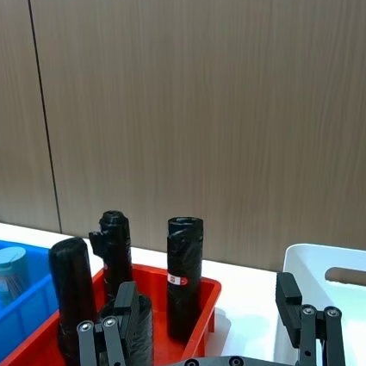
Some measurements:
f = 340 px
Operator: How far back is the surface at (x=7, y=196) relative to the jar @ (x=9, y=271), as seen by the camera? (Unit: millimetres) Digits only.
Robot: 286
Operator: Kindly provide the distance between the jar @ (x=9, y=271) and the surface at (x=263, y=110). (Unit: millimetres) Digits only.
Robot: 452
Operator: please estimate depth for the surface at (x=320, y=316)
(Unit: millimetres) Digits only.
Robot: 134
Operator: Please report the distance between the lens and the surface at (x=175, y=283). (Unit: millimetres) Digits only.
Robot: 431
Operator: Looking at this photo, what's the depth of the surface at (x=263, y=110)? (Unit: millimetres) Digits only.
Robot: 534
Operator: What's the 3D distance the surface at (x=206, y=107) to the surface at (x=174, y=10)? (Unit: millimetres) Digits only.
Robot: 161
